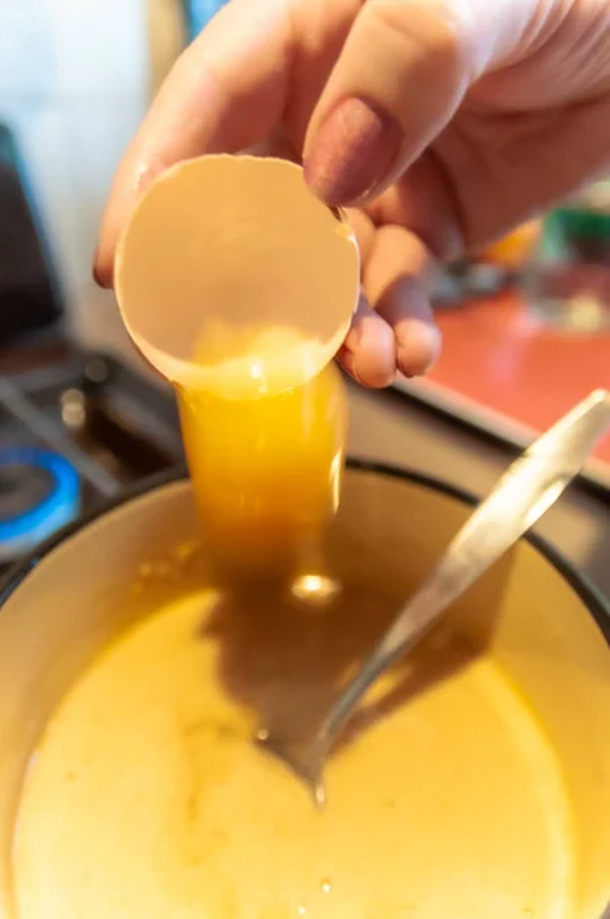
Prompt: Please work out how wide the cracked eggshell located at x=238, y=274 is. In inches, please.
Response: I'd estimate 1.7 inches.

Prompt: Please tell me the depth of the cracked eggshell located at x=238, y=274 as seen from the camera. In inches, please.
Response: The depth is 9.5 inches.

